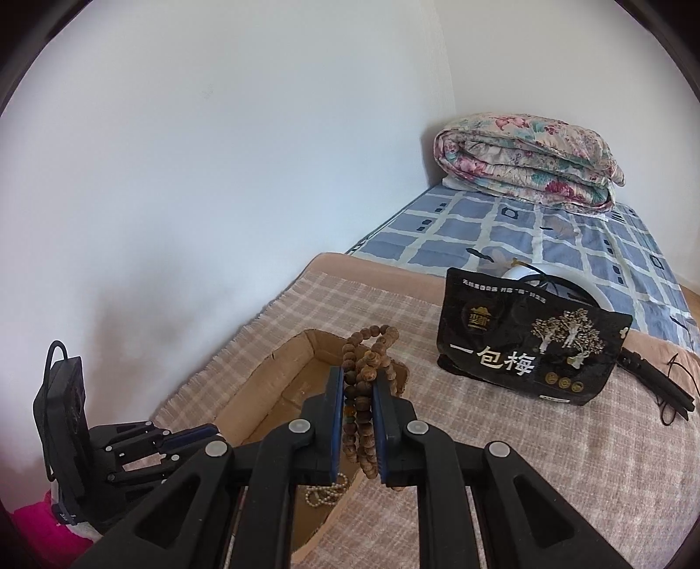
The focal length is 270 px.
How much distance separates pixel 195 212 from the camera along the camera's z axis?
13.87 inches

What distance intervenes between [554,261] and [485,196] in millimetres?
446

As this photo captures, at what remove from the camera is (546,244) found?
56.6 centimetres

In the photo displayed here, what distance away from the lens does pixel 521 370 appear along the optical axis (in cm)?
27.2

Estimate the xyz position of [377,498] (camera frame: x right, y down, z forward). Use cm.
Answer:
(2.7, 20.9, 23.5)

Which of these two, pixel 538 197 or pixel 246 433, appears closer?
pixel 246 433

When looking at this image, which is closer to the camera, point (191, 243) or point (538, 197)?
point (191, 243)

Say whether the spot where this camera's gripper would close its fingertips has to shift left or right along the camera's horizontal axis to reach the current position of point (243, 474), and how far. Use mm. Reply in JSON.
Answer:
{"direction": "left", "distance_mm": 32}

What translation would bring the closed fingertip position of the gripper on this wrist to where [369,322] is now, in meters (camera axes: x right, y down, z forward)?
(0.026, -0.007, 0.316)

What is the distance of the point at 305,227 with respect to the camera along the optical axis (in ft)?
1.829

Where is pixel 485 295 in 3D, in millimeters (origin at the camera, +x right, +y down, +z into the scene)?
(144, -10, 268)

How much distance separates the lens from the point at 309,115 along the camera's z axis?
454mm

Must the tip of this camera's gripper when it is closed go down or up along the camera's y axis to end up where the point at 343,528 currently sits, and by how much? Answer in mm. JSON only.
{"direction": "down", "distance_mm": 200}

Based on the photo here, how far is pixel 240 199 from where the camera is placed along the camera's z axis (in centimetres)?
41.1

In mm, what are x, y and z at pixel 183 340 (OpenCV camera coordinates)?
(-289, 62, 395)

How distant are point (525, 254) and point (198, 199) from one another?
2.244 feet

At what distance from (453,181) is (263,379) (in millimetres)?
960

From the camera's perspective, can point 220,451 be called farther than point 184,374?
No

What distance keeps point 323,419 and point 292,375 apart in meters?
0.303

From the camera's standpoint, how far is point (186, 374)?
1.344 feet

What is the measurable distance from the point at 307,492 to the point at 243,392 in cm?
14.5

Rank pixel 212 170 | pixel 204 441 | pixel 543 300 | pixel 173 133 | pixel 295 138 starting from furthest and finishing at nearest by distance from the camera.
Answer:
pixel 295 138
pixel 212 170
pixel 173 133
pixel 543 300
pixel 204 441

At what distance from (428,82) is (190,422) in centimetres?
129.5

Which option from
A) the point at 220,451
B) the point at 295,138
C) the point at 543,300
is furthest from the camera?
the point at 295,138

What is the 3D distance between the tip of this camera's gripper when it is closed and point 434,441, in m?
0.063

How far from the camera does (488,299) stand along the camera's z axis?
10.53 inches

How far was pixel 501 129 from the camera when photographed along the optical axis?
662mm
